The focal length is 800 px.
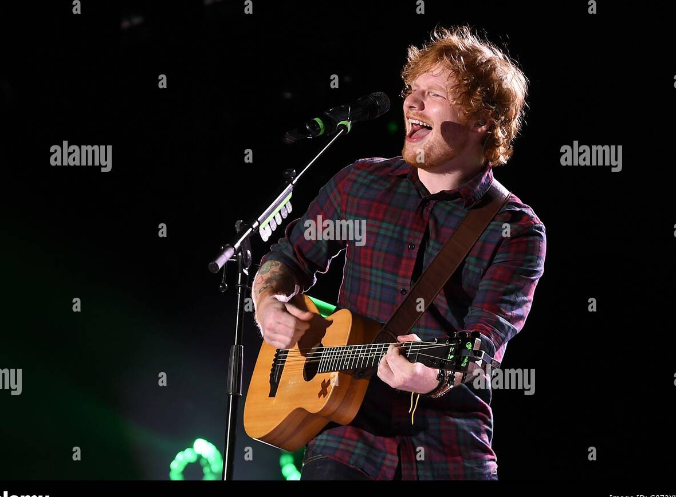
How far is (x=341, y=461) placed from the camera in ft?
8.98

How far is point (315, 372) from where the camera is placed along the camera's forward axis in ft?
9.81

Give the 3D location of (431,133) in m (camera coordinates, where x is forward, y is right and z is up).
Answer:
(2.98, 0.35, 0.43)

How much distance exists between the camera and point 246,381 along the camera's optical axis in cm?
457

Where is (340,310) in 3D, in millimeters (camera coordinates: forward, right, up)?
(3021, 8, -236)

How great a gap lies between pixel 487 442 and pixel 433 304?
51 centimetres

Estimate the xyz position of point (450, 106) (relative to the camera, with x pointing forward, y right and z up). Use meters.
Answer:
(3.00, 0.42, 0.53)

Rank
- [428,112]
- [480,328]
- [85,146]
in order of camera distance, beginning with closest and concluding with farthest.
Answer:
[480,328], [428,112], [85,146]

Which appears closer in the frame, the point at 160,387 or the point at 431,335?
the point at 431,335

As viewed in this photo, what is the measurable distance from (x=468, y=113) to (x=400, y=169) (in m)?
0.34

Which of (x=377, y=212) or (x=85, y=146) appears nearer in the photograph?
(x=377, y=212)

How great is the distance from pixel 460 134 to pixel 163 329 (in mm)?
2531

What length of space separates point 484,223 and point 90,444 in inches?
117

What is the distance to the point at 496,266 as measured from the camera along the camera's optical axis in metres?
2.74

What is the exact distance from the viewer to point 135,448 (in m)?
4.75

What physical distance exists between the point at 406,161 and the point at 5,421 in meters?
2.97

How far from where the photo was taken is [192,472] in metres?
4.60

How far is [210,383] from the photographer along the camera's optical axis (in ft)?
15.9

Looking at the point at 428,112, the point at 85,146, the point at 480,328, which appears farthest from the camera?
the point at 85,146

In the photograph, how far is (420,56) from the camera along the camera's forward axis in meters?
3.25

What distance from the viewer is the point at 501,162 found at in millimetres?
3080

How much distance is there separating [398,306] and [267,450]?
2327 mm

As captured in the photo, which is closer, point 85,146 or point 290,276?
point 290,276
